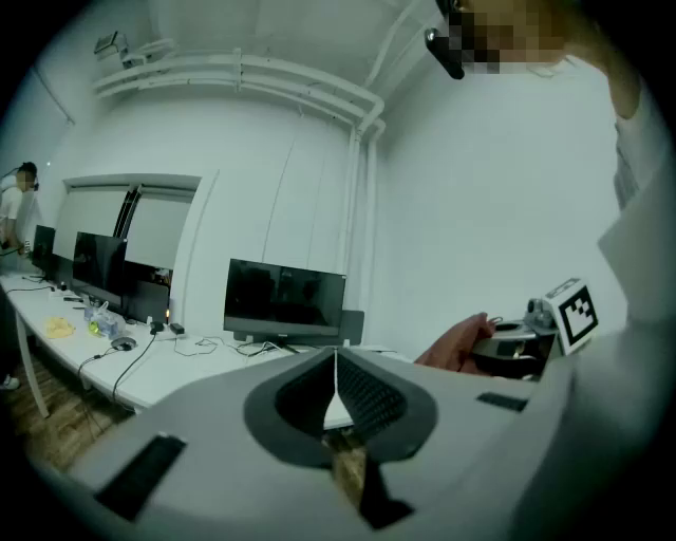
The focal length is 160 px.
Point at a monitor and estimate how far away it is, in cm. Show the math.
Location: (282, 298)
Endpoints: (281, 336), (287, 266)
Size in the image = √((287 - 281)² + (336 - 266)²) = 70 px
True size ≈ 36.4 cm
Distance from the camera = focal length · true size / size in the image = 160 · 36.4 / 70 = 83.2 cm
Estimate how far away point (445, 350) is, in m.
0.174
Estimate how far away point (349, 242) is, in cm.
114.4
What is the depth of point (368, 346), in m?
1.077
